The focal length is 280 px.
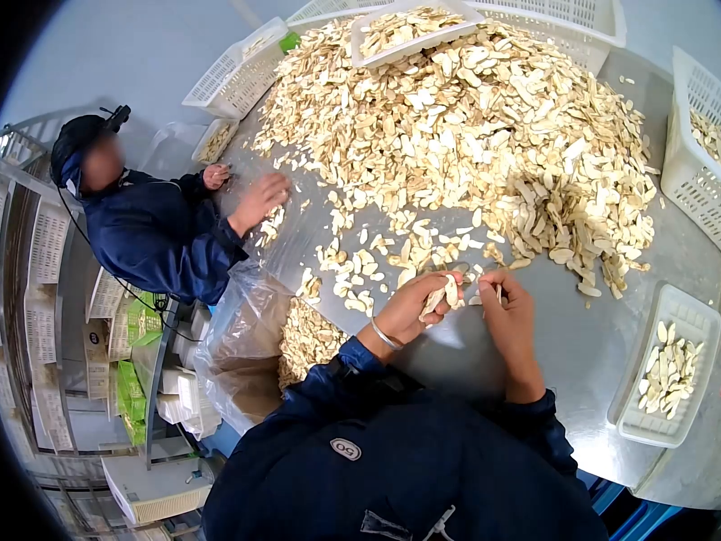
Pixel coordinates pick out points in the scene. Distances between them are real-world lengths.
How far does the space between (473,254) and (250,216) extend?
517 millimetres

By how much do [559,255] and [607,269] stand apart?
9.2cm

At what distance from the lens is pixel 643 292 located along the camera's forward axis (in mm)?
278

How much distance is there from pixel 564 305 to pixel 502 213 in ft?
0.607

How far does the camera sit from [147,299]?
3.519 feet

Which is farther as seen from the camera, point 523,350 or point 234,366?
point 234,366

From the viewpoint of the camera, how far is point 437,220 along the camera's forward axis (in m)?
0.473

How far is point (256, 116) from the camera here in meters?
0.895

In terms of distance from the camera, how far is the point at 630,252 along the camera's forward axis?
0.296 m

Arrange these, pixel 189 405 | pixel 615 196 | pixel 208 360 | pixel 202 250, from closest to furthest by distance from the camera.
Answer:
pixel 615 196 < pixel 202 250 < pixel 208 360 < pixel 189 405

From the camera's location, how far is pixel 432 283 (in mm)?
362

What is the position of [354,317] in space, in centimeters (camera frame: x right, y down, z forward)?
(-1.1, 8.6, 49.8)

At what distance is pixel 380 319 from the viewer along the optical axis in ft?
1.205

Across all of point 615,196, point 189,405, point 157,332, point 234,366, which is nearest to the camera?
point 615,196

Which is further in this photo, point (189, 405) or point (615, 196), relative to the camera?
point (189, 405)

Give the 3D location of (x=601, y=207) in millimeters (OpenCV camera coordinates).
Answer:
(370, -99, 297)

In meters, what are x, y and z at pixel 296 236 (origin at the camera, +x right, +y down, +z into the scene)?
(-0.144, -0.075, 0.608)

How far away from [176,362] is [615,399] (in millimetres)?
2117

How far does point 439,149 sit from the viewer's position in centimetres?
42.6

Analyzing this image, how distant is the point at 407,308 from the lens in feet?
1.160

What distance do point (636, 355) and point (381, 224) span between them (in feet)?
1.753

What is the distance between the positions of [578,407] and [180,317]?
220.0cm

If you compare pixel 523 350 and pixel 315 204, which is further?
pixel 315 204
